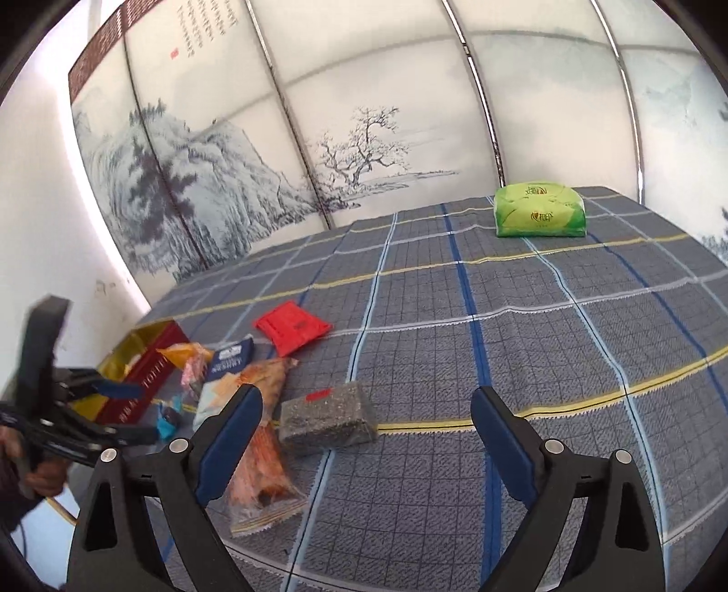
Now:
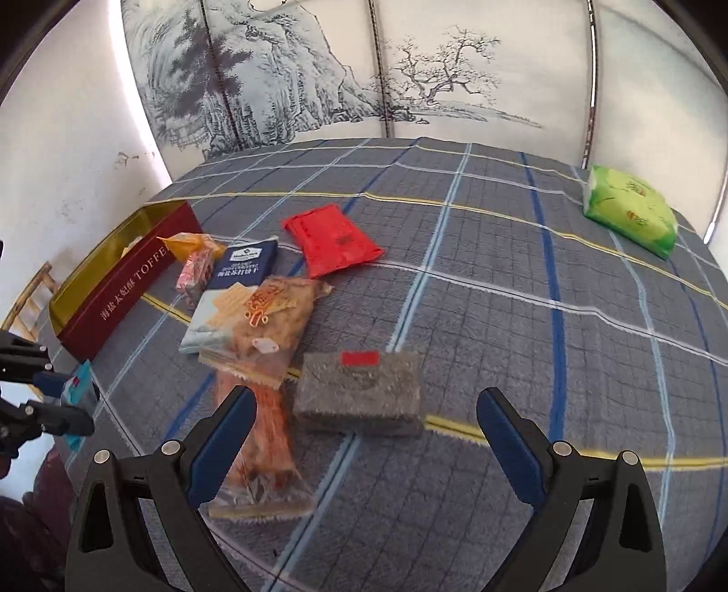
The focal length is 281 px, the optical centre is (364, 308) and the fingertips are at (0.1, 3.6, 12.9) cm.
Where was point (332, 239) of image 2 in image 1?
[292, 326]
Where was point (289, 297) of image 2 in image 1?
[265, 371]
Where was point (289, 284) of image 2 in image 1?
[265, 364]
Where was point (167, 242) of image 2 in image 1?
[165, 352]
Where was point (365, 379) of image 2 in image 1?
[323, 406]
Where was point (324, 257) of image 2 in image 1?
[288, 341]
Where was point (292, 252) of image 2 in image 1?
[265, 344]
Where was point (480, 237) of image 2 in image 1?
[406, 291]
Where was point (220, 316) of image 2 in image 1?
[220, 398]
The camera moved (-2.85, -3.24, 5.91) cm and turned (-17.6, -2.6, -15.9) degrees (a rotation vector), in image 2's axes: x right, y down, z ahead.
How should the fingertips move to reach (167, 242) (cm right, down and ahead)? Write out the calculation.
Same point in image 1: (165, 352)
Lens distortion: too large to triangulate
Depth ≈ 22.5 cm
Right of the camera ≈ -19.8 cm
Down from the camera ≈ -6.7 cm
From the fingertips = (right, down, depth) - fingertips = (-19.8, -6.7, 22.5) - (0.1, 3.6, 12.9) = (-19.9, -10.3, 9.6) cm
Between the fingers? no
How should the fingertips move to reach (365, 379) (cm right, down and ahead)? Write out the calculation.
Same point in image 1: (323, 406)
Lens distortion: small
With the camera's turn undone = (323, 406) rotated by (17.6, 2.6, 15.9) degrees = (325, 304)
Disparity in y = 304 - 379 = -75 px
Pixels from centre = 304 - 308 = -4 px
Depth = (focal length · move down - pixels from centre · move ahead) / disparity = (281 · (-3.24) - (-4) · 5.91) / (-75) = (-910.44 - (-23.64)) / (-75) = -886.8 / (-75) = 11.8 cm
Right of the camera = (x - centre x) · depth / focal length = (365 - 364) · 11.8 / 281 = 0.0 cm
Down from the camera = (y - centre y) · depth / focal length = (379 - 308) · 11.8 / 281 = 3.0 cm
From the fingertips = (right, down, depth) - fingertips = (0.0, 3.0, 11.8) - (0.1, 3.6, 12.9) = (-0.1, -0.6, -1.1) cm
Between the fingers? yes
